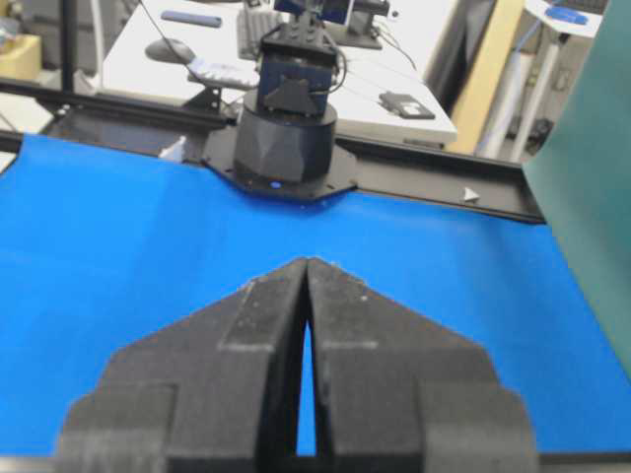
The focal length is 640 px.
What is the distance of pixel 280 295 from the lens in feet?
0.40

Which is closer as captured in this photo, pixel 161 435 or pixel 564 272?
pixel 161 435

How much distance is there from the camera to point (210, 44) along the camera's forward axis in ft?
4.41

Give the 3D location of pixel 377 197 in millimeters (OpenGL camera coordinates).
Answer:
(84, 61, -817)

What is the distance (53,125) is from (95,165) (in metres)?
0.14

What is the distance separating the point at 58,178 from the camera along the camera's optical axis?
2.365 ft

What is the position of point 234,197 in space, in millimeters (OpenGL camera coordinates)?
(-91, 56, -758)

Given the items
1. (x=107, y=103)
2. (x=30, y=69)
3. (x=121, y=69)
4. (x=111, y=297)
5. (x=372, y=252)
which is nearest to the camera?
(x=111, y=297)

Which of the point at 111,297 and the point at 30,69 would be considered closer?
the point at 111,297

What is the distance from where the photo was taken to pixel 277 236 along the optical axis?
2.327ft

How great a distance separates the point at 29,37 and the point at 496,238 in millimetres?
2939

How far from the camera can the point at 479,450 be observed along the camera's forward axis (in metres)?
0.08

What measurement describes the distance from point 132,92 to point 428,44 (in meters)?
2.04

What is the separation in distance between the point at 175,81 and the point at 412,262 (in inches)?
24.88

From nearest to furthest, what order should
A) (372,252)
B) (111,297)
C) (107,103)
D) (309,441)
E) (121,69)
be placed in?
(309,441) → (111,297) → (372,252) → (107,103) → (121,69)

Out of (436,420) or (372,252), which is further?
(372,252)

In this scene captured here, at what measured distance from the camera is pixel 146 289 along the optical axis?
0.60 metres

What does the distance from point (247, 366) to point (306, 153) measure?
70.1 centimetres

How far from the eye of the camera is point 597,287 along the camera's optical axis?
0.70 meters

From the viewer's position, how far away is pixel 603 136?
0.77 metres

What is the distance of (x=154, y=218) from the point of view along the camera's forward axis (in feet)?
2.28

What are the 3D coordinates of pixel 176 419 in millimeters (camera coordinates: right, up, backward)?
(-16, -21, -77)

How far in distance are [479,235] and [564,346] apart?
190 millimetres
